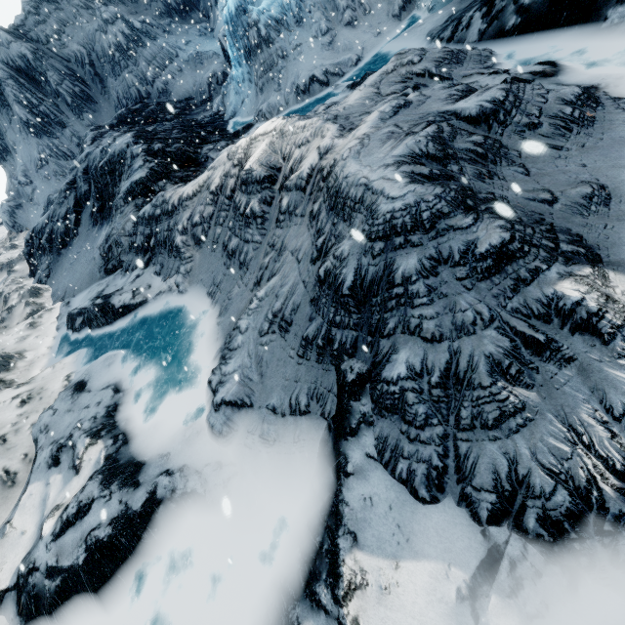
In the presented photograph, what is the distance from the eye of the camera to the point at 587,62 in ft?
18.4

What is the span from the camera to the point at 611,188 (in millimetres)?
3314

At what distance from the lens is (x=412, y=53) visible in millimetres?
7238

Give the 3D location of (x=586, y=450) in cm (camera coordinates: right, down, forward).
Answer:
(209, 105, 238)

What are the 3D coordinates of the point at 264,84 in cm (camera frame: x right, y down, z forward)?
(-211, -993, 1361)

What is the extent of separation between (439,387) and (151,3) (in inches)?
1612

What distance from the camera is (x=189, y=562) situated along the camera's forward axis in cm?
386

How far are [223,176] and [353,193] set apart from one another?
5.12 meters

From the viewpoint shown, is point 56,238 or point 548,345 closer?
point 548,345

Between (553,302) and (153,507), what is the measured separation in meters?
5.28

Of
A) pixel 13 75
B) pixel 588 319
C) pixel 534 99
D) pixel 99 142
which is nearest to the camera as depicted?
pixel 588 319

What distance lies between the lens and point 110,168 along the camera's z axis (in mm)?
12398

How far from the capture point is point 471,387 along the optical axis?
2.72 meters

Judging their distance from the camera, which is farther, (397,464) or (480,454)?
(397,464)

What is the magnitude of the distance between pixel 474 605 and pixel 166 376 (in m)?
5.90

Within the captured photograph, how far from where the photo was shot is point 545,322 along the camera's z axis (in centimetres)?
270

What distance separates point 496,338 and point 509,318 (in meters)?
0.22

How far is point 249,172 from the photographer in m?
6.29

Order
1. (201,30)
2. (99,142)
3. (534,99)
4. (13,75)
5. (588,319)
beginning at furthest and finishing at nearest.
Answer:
(201,30)
(13,75)
(99,142)
(534,99)
(588,319)

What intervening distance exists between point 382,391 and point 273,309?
7.17 ft

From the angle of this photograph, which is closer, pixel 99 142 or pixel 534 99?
pixel 534 99

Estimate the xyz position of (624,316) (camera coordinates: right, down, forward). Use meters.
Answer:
(2.56, 0.04, 2.56)

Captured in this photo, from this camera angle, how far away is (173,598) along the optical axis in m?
3.73
